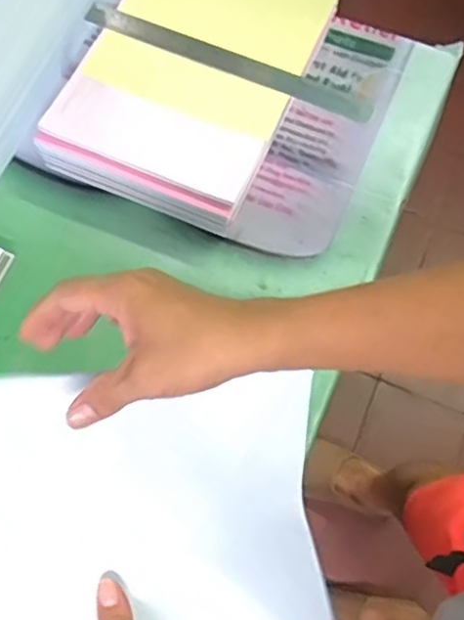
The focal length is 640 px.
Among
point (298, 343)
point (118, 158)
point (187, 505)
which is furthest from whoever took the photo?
point (118, 158)

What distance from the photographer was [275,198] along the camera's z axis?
2.211 ft

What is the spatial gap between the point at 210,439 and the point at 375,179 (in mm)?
330

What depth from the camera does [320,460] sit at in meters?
1.224

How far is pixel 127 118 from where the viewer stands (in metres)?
0.633

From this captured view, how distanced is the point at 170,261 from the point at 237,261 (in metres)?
0.070

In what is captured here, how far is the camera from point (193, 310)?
13.96 inches

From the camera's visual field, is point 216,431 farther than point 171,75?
No

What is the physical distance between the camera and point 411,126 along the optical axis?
0.685 m

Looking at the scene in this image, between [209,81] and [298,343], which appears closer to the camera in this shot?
[298,343]

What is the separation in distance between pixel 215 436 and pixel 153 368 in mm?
188

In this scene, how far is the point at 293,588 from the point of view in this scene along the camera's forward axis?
496mm

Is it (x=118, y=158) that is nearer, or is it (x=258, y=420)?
(x=258, y=420)

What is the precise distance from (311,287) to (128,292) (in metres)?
0.314

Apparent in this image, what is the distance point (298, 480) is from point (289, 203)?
29.2 cm

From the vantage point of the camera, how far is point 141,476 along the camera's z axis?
50.4cm

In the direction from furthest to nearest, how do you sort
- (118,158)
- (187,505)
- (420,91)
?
1. (420,91)
2. (118,158)
3. (187,505)

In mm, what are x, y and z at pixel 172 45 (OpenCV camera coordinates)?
(-63, -279, 672)

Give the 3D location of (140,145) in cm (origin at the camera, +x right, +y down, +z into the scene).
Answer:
(-9.0, -16.2, 62.6)

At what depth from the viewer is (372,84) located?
0.715 m

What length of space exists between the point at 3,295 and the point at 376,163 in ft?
1.342

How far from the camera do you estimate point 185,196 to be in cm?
62.1

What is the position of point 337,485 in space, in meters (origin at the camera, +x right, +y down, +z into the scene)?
(0.199, 0.330, 1.204)
